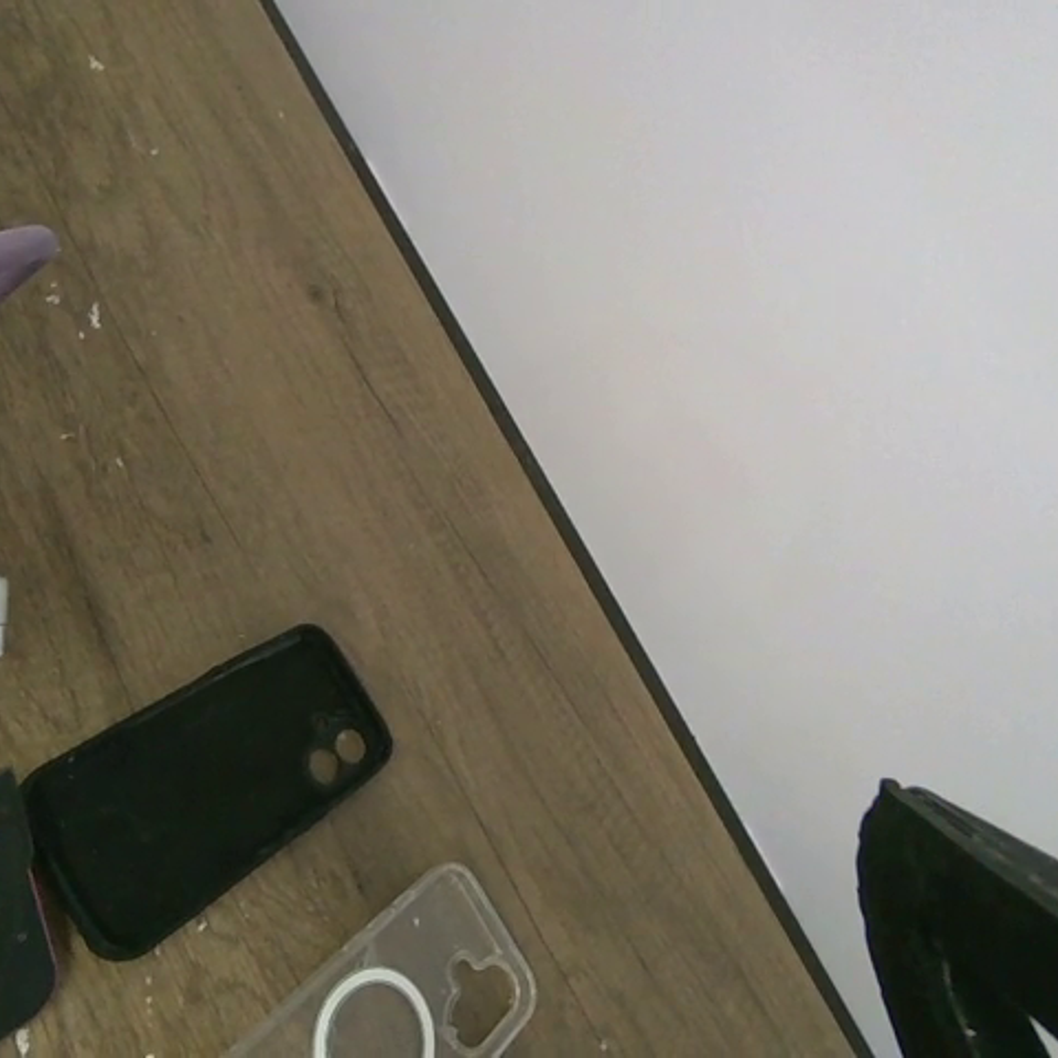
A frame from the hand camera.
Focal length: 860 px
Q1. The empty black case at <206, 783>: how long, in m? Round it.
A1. 0.15 metres

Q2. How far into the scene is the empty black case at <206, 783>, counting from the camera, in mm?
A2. 343 millimetres

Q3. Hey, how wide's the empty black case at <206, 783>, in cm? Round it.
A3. 8 centimetres

